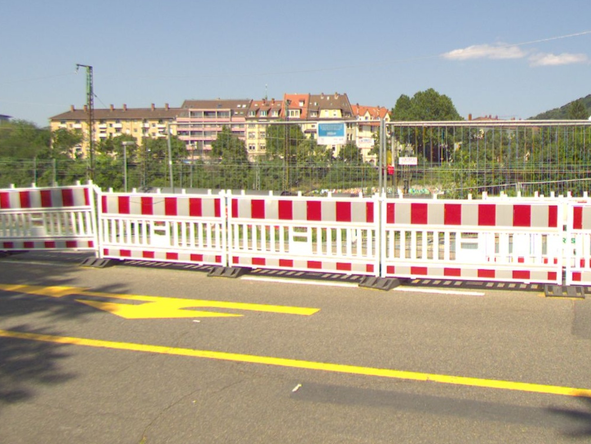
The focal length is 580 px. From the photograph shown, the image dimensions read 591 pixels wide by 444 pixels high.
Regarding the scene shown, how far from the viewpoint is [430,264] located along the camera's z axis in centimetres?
727

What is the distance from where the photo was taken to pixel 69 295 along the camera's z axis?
707 centimetres

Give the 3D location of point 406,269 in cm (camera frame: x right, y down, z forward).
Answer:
(134, 55, 695)

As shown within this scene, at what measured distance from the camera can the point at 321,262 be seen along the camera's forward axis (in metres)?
7.44

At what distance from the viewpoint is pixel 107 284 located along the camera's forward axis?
768 cm

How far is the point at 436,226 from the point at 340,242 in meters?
4.04

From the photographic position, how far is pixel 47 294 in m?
7.25

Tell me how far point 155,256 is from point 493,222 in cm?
469

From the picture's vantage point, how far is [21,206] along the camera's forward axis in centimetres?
943

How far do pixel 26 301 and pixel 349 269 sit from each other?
363cm

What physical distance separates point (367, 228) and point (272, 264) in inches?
51.7

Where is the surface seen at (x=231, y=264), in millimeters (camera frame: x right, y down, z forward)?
(-864, 561, 8368)

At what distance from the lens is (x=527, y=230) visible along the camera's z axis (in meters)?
6.86

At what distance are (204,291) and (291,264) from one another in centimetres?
115

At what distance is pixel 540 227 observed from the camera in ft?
22.5

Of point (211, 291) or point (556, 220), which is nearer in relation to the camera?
point (556, 220)

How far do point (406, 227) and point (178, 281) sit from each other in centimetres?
297

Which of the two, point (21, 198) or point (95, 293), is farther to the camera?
point (21, 198)

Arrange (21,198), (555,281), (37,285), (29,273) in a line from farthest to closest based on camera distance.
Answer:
(21,198)
(29,273)
(37,285)
(555,281)

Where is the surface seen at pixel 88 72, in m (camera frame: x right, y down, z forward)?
(-18.58, -13.12, 55.57)

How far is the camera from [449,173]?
27247mm

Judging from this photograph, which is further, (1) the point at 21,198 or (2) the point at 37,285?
(1) the point at 21,198

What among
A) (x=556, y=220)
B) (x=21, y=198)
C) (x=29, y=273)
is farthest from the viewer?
(x=21, y=198)
